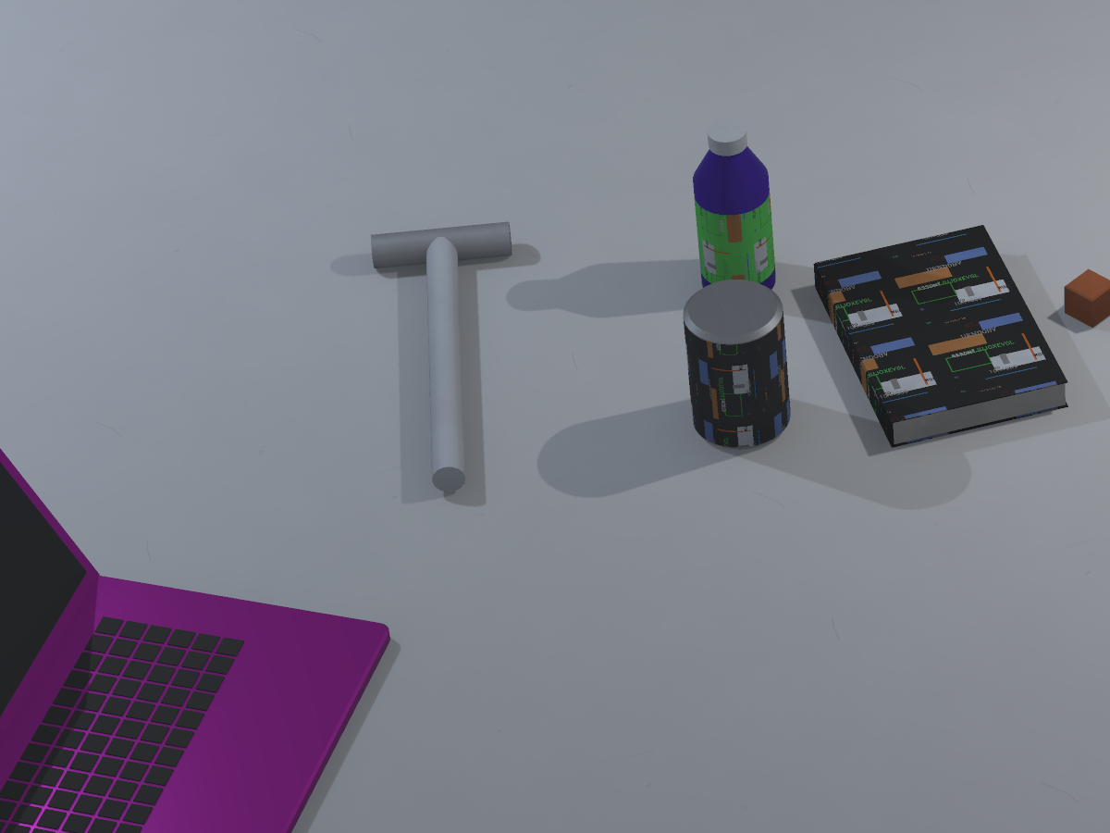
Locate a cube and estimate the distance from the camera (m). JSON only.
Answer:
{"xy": [1088, 298], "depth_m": 3.287}

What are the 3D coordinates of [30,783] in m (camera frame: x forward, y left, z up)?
(3.013, 0.365, -0.256)

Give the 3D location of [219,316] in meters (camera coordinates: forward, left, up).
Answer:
(3.411, 0.265, 0.079)

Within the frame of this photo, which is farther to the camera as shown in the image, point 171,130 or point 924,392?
point 171,130

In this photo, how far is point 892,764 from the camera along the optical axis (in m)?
2.967

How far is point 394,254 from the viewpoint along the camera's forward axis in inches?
134.70

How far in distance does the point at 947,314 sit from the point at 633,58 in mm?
463

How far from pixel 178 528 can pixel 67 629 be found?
137 millimetres

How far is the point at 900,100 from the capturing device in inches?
139.60

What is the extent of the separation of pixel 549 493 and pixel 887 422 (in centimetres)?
25.7

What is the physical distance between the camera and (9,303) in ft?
11.311

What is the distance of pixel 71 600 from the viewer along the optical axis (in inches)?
123.74

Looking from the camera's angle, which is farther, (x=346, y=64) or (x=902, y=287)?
(x=346, y=64)

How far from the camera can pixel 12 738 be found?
3049 millimetres

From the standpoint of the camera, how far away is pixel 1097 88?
3534 millimetres

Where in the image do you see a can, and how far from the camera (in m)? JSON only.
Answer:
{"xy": [737, 364], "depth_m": 3.174}

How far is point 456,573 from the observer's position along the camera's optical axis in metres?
3.156

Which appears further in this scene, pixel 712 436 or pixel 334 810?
pixel 712 436

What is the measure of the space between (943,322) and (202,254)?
0.612 metres
